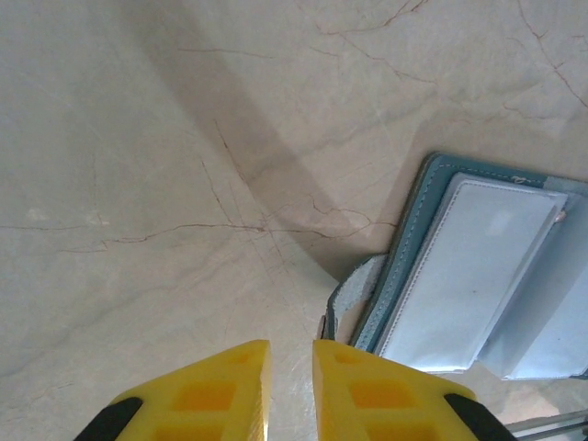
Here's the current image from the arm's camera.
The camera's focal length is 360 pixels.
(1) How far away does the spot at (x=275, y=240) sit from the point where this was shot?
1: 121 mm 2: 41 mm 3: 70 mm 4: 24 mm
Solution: 1: 121 mm
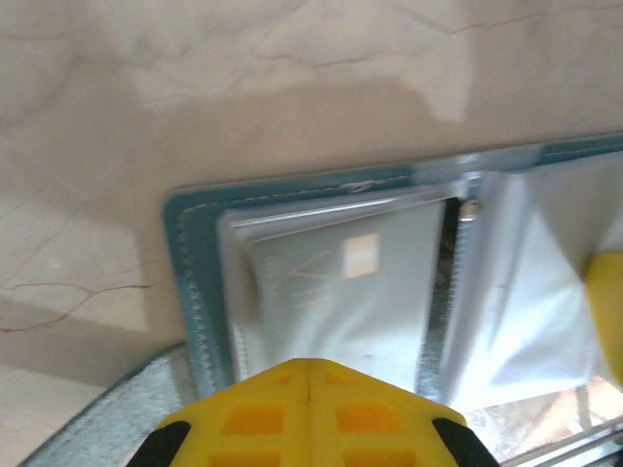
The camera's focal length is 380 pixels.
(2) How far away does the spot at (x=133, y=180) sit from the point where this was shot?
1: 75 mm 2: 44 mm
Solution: 1: 75 mm
